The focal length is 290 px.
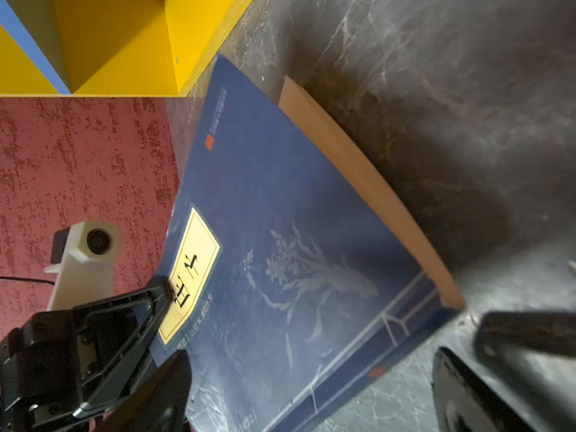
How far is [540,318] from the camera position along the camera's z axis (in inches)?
2.93

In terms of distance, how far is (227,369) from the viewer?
0.521 ft

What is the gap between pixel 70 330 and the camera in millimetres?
209

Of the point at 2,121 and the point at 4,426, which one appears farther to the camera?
the point at 2,121

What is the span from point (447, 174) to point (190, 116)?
410 mm

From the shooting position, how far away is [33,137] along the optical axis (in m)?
0.578

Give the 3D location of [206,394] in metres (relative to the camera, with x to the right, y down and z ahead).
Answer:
(-0.048, 0.099, 0.179)

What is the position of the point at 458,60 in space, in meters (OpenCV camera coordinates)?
(0.051, -0.044, 0.080)

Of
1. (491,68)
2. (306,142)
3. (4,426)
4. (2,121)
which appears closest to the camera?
(491,68)

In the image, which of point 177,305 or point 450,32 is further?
point 177,305

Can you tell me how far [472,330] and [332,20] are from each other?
130 millimetres

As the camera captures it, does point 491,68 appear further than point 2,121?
No

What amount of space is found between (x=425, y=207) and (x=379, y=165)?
0.026 metres

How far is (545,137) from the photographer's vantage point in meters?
0.066

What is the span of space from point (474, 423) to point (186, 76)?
387 millimetres

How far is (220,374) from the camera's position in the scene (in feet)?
0.541

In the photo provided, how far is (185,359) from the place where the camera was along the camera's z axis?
3.83 inches

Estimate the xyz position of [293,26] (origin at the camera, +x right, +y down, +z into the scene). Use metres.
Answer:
(0.004, -0.097, 0.153)

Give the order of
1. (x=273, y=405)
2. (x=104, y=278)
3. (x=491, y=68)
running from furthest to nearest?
(x=104, y=278) > (x=273, y=405) > (x=491, y=68)

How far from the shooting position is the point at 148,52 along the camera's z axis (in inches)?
15.48

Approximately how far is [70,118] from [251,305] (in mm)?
665

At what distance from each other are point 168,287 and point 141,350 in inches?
1.64

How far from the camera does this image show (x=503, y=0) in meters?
0.068
